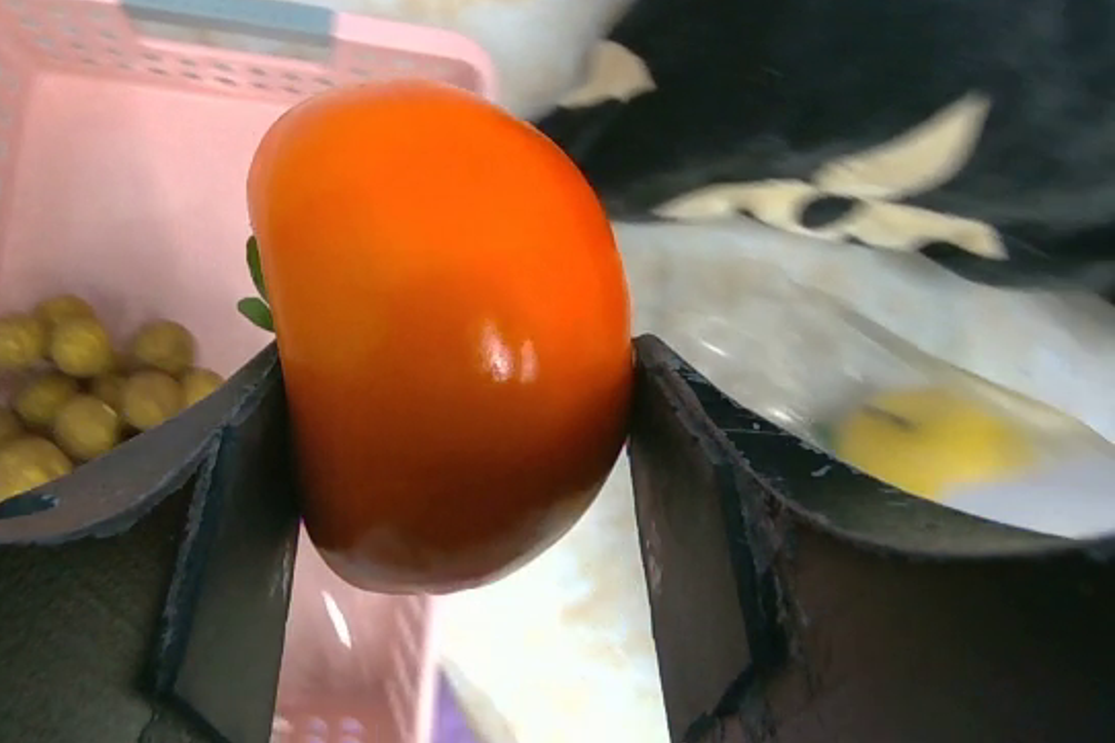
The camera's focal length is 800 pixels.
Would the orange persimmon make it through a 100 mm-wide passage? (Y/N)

Y

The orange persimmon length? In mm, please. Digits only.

78

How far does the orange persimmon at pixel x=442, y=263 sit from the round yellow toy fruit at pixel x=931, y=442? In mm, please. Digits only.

330

